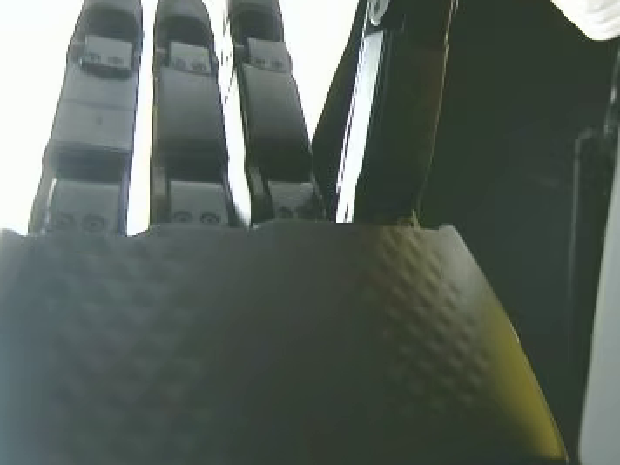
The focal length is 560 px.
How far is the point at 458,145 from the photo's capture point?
0.66 metres

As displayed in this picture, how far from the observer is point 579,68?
645mm

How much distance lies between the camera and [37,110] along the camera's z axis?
13.16 inches

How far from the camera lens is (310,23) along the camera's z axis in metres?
0.47

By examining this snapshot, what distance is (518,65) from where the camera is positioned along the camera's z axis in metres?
0.66

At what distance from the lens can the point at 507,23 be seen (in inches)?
26.06

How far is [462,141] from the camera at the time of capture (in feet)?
2.16

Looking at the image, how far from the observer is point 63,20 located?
31.8cm

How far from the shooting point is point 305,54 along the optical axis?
48.9cm
